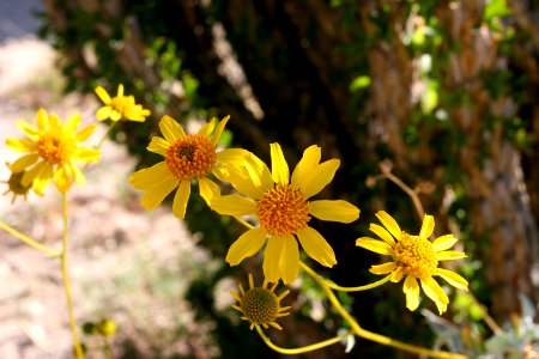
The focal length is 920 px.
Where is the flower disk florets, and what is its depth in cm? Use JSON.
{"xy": [283, 211], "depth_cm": 21.9}
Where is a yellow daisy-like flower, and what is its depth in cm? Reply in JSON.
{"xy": [284, 212], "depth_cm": 21.9}
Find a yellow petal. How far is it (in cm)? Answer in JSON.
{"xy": [334, 211], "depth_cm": 21.8}
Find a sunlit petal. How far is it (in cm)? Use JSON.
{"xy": [316, 247], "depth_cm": 21.9}
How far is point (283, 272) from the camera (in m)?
0.210
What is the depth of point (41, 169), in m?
0.246
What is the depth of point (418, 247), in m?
0.220
